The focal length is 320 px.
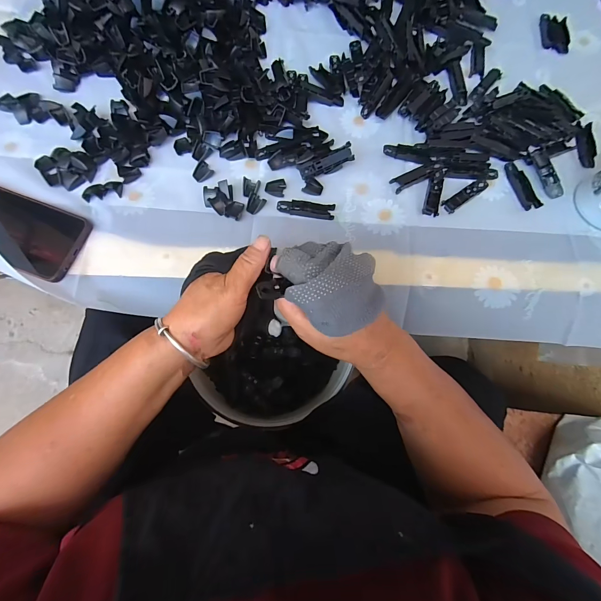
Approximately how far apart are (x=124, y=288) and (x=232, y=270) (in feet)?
0.52

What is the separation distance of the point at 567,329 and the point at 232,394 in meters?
0.47

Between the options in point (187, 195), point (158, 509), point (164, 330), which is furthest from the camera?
point (187, 195)

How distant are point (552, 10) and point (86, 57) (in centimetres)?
64.5

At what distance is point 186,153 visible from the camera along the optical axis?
0.38 m

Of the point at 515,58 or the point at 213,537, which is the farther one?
the point at 515,58

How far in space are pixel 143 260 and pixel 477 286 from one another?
1.194 feet

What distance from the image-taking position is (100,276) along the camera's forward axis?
0.34 metres

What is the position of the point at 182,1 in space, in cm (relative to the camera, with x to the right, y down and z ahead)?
(-14.5, -36.7, 37.5)

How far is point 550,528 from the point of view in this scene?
259mm

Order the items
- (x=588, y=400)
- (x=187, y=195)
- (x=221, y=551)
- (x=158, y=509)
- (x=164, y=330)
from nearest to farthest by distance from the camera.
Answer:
(x=221, y=551) → (x=158, y=509) → (x=164, y=330) → (x=187, y=195) → (x=588, y=400)

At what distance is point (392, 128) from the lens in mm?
401

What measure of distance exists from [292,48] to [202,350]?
1.380ft

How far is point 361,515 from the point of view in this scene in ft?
0.73

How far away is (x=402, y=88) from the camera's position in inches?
15.32

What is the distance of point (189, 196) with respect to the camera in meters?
0.37

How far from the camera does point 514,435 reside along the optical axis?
0.47m

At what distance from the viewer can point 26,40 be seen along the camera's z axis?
397mm

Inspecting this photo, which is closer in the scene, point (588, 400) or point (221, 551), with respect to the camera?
point (221, 551)

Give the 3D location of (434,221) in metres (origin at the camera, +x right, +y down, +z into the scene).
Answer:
(0.154, -0.093, 0.370)

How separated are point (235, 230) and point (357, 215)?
0.467ft

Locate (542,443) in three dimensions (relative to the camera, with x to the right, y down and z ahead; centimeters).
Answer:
(33.5, 19.7, 46.2)
